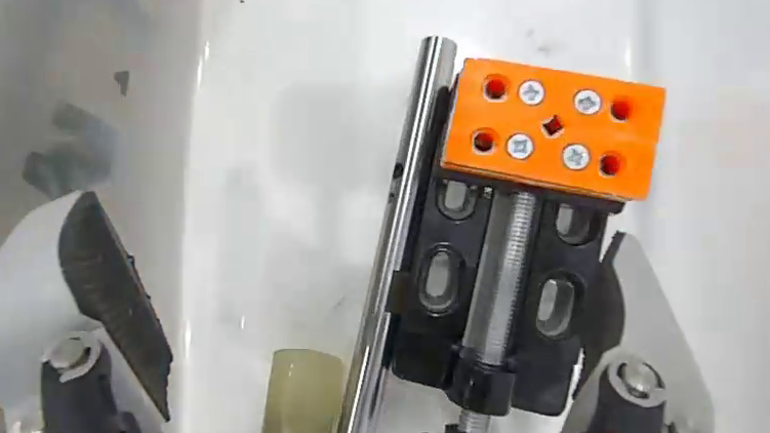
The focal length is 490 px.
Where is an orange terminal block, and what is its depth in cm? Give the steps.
Pixel: (566, 131)
Endpoints: (452, 113), (656, 145)
Size in the image = √((656 - 452)² + (145 - 113)²) = 206 px
True size ≈ 5.3 cm
Depth = focal length · true size / size in the image = 490 · 5.3 / 206 = 12.6 cm
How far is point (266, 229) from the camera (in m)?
0.193
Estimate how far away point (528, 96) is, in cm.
12.8
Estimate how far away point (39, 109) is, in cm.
13.4
